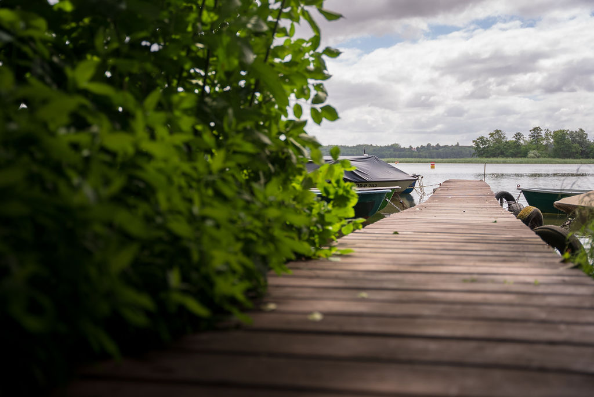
camera to the black tire fender at 559,239 distance pls 4.93 m
